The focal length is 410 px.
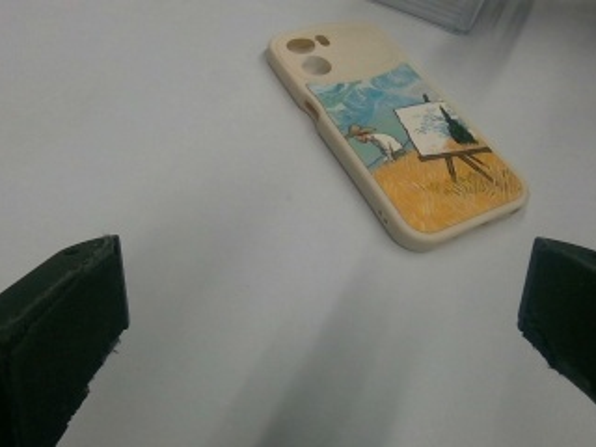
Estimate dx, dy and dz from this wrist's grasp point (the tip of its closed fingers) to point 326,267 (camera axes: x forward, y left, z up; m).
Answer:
(0.068, -0.006, -0.012)

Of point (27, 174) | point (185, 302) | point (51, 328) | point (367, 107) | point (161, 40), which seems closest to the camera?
point (51, 328)

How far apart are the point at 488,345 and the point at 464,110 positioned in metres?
0.148

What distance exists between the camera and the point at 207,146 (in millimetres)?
213

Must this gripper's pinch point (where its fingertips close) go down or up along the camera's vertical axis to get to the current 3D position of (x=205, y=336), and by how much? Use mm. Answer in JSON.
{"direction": "down", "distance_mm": 37}

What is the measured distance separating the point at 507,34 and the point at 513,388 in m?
0.264

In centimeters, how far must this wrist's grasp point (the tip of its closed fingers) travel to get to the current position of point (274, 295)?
6.4

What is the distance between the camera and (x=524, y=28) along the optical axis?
12.34 inches

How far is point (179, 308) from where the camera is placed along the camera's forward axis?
164mm

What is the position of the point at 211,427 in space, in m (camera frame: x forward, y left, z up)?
(0.141, 0.031, -0.072)

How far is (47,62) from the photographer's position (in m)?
0.236

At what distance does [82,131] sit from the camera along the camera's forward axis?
0.686ft

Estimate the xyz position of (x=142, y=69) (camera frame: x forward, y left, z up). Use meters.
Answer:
(0.241, 0.094, 0.093)

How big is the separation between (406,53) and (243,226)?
0.593 ft

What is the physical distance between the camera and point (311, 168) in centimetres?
21.2

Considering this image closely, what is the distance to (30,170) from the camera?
192 mm

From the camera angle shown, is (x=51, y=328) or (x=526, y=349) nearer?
(x=51, y=328)

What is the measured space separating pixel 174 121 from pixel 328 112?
85 mm

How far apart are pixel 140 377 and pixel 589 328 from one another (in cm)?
13.9

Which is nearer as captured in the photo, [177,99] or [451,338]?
[451,338]

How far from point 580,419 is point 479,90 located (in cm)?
19.5

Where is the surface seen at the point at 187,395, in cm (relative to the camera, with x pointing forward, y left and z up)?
(14.6, 4.1, -6.3)

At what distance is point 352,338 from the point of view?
16.5cm

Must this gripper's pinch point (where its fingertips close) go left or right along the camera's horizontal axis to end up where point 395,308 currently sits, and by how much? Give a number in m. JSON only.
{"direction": "right", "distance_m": 0.035}

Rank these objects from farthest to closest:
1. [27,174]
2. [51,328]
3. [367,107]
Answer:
[367,107], [27,174], [51,328]

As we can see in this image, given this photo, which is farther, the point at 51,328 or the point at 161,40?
the point at 161,40

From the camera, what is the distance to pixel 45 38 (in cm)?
24.8
